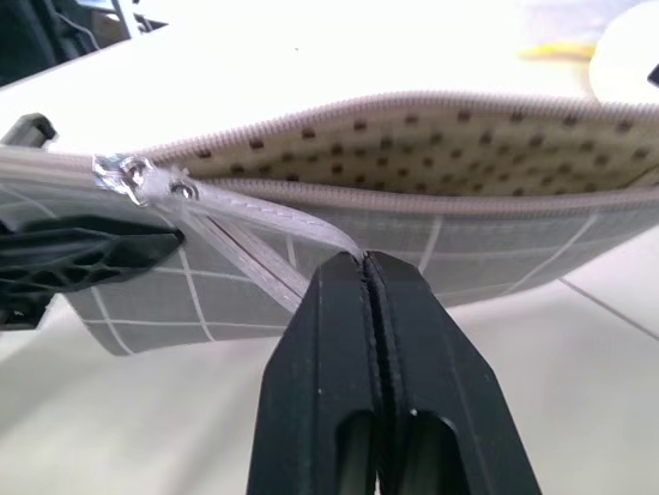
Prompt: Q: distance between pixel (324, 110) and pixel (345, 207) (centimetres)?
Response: 2.2cm

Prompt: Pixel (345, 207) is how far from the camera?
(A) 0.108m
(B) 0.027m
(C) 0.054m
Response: A

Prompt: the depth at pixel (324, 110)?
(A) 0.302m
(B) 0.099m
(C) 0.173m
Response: B

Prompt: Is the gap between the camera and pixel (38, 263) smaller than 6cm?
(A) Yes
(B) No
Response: B

